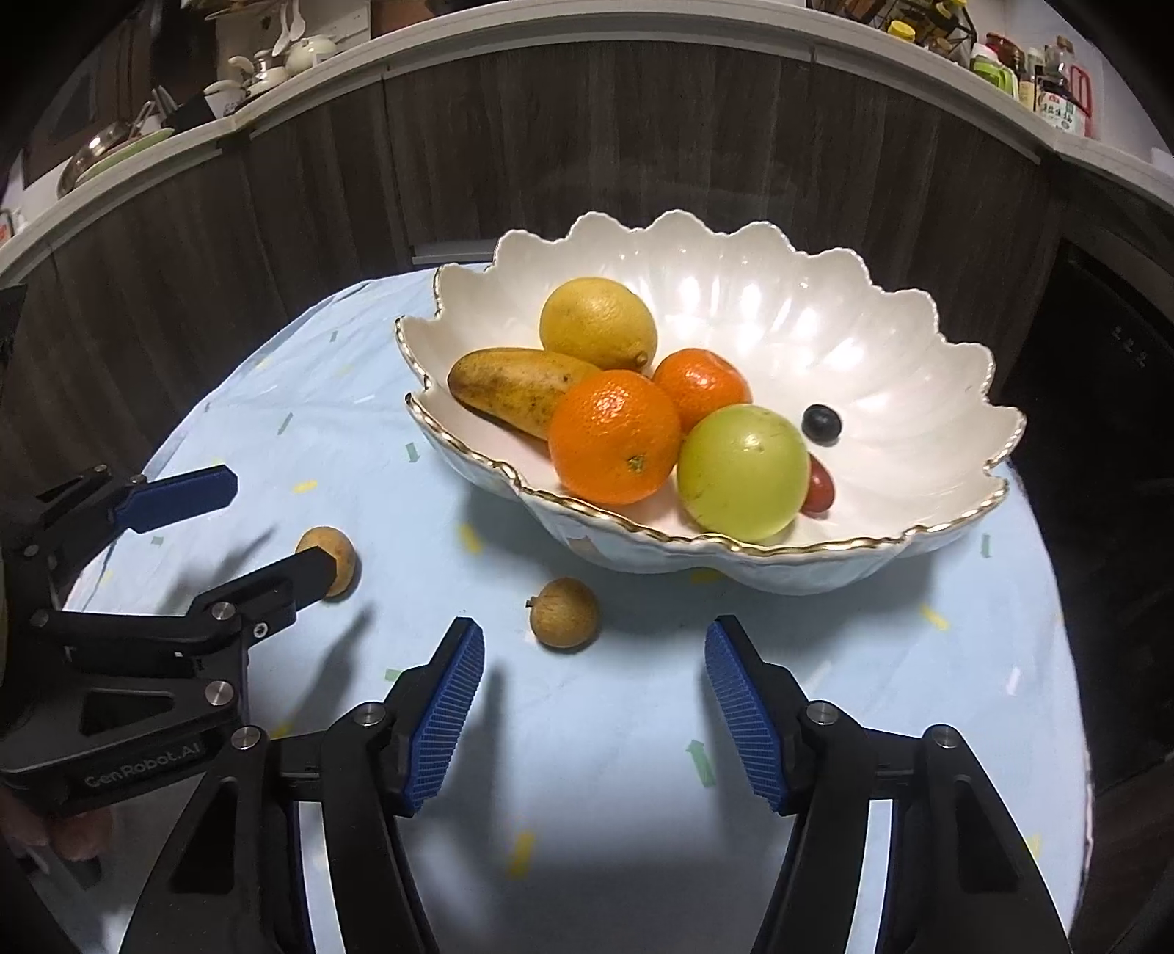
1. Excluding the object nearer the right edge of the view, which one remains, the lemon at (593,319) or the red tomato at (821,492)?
the lemon
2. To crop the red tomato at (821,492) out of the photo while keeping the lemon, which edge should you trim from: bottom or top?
bottom
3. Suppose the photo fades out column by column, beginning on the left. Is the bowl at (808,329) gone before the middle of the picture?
no
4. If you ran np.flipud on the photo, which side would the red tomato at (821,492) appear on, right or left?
right
